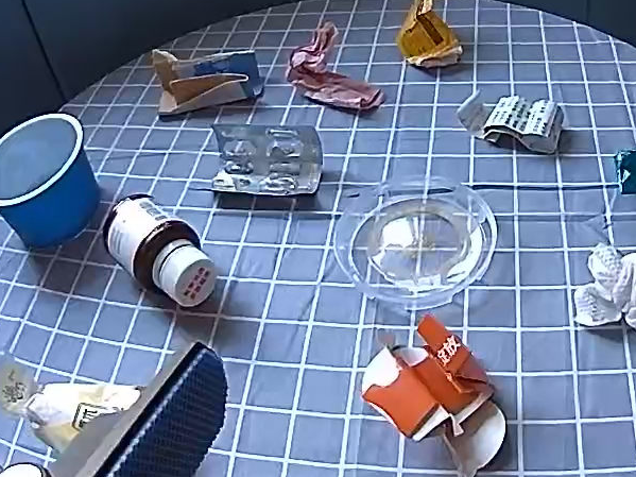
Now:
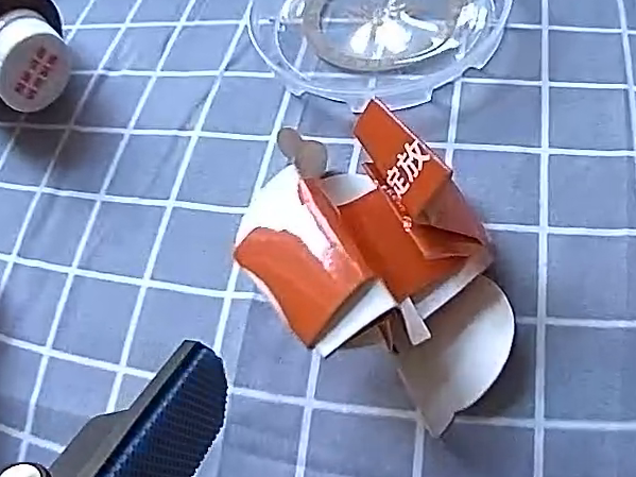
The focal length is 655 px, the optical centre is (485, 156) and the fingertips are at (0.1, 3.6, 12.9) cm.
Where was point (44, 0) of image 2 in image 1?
[191, 231]
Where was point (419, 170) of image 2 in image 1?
[455, 351]
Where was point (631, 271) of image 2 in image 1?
[568, 394]
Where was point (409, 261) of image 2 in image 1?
[451, 394]
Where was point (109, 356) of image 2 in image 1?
[277, 454]
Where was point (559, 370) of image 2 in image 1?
[530, 446]
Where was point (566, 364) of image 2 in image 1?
[534, 443]
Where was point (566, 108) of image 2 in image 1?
[531, 303]
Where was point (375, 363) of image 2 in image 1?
[436, 446]
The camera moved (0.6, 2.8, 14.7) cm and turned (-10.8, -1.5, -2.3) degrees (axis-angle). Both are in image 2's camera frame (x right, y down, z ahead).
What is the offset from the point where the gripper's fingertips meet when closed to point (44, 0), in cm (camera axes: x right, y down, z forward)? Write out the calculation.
Match in image 1: (191, 231)
Lens distortion: too large to triangulate
Depth ~ 19.4 cm
Right of the camera ~ -16.1 cm
Down from the camera ~ -5.7 cm
Offset = (right, down, depth) - fingertips = (-16.1, -5.7, 19.4) - (0.1, 3.6, 12.9) = (-16.2, -9.3, 6.5) cm
Between the fingers? no
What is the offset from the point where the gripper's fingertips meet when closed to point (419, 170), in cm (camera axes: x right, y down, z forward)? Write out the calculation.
Match in image 1: (455, 351)
Lens distortion: too large to triangulate
Depth ~ 14.1 cm
Right of the camera = (x - centre x) * depth / focal length = (419 - 485) * 14.1 / 655 = -1.4 cm
Down from the camera = (y - centre y) * depth / focal length = (170 - 156) * 14.1 / 655 = 0.3 cm
Offset = (right, down, depth) - fingertips = (-1.4, 0.3, 14.1) - (0.1, 3.6, 12.9) = (-1.5, -3.3, 1.2) cm
Between the fingers? no
